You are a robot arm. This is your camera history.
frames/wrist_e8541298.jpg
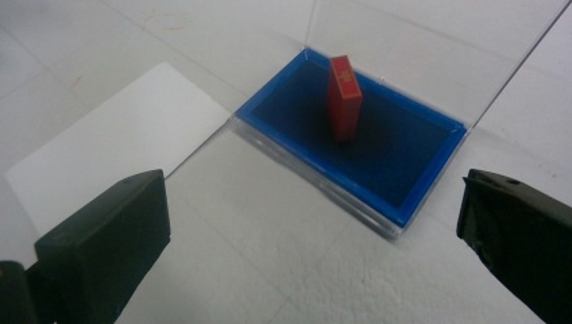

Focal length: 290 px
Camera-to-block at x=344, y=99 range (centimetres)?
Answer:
15.4 centimetres
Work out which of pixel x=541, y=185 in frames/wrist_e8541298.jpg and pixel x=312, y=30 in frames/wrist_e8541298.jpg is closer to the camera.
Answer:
pixel x=541, y=185 in frames/wrist_e8541298.jpg
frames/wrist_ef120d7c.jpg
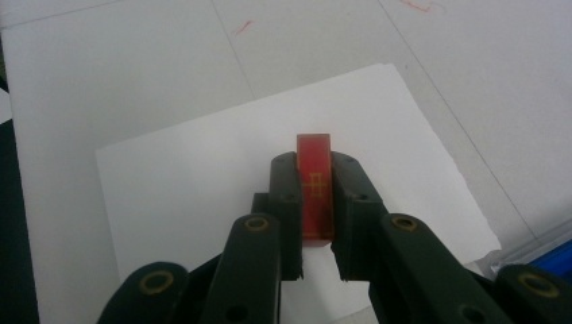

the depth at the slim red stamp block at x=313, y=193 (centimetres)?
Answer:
9.3 centimetres
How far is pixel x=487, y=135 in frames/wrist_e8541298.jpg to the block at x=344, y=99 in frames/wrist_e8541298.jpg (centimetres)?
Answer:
11.9 centimetres
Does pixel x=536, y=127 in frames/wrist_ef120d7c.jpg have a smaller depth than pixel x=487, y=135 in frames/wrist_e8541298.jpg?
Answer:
yes
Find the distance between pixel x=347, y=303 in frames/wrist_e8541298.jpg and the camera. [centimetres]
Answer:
15.8 centimetres
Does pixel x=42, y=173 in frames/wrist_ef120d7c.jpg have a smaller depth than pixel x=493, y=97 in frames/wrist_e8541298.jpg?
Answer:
yes
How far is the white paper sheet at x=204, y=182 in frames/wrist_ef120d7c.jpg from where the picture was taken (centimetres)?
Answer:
12.9 centimetres
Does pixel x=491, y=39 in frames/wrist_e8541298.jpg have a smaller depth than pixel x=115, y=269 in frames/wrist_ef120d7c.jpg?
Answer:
no
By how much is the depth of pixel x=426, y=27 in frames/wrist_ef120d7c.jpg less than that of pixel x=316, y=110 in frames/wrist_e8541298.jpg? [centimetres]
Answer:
3.7 centimetres
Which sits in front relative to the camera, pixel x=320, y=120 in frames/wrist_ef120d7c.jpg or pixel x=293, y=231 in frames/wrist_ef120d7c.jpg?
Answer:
pixel x=293, y=231 in frames/wrist_ef120d7c.jpg
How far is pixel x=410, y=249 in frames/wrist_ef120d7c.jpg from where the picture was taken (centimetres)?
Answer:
6.1 centimetres
